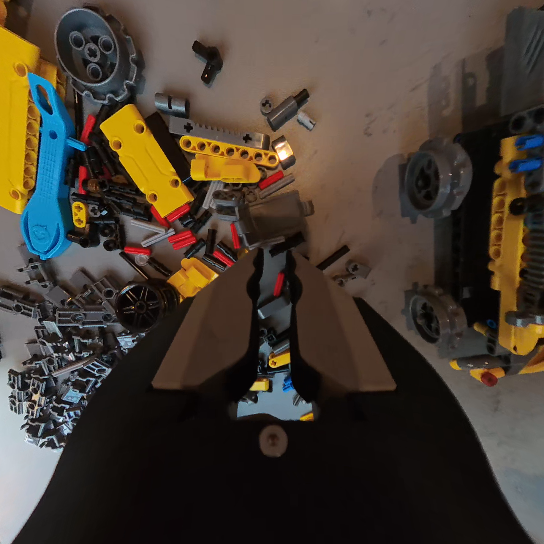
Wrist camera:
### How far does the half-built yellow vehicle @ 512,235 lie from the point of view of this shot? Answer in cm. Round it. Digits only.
11

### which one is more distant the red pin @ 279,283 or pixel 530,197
red pin @ 279,283

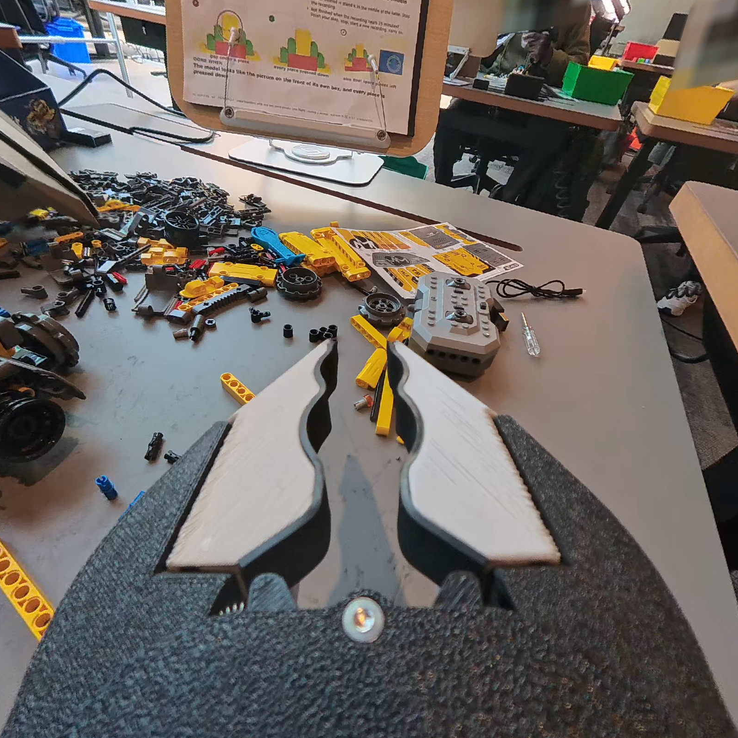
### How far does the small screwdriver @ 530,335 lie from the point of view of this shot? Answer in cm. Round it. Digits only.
32

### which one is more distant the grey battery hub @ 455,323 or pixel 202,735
grey battery hub @ 455,323

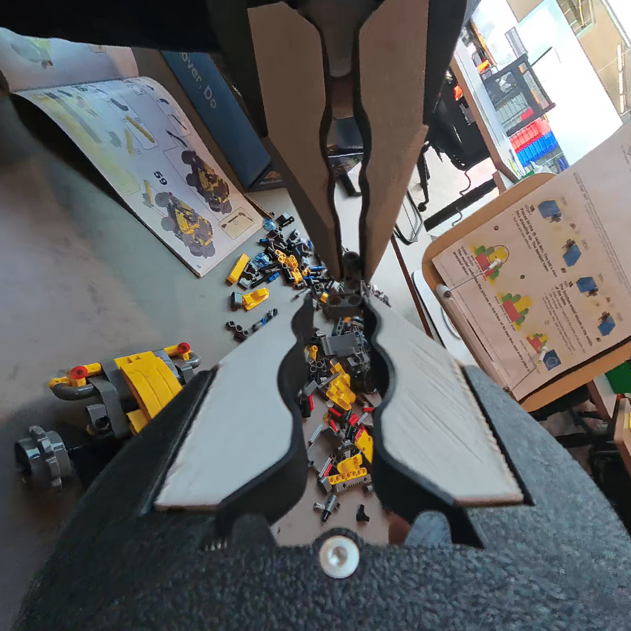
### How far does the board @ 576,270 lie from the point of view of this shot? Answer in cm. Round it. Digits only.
50

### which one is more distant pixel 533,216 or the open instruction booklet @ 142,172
pixel 533,216

